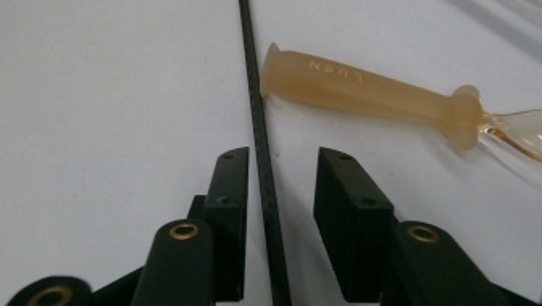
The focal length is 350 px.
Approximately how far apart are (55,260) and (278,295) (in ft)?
0.260

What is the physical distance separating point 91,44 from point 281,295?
139 millimetres

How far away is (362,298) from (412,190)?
2.31 inches

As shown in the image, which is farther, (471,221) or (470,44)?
(470,44)

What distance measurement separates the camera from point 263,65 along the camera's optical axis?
5.44 inches

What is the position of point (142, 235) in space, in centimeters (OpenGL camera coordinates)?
(-4.5, -2.9, -12.1)

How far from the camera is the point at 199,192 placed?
127 mm

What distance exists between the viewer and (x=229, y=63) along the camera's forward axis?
151 millimetres

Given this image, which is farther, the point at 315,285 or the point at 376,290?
the point at 315,285

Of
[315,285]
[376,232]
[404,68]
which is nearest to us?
[376,232]

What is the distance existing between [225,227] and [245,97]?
0.079 metres

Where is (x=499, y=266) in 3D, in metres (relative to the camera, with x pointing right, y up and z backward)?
(0.071, -0.035, -0.113)

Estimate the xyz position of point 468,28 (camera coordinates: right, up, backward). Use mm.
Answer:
(83, 53, -152)

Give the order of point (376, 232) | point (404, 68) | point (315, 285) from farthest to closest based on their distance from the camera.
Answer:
1. point (404, 68)
2. point (315, 285)
3. point (376, 232)

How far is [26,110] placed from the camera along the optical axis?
0.145 metres

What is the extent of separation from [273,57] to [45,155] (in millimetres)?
100

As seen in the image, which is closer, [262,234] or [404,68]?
[262,234]

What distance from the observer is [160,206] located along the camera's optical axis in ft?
0.411

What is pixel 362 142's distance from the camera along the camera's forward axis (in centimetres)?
13.3

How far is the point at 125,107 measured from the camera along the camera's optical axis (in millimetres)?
144

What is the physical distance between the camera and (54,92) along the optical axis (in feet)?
0.487

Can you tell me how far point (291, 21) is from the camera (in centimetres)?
15.9

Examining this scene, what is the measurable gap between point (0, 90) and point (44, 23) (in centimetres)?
4.1
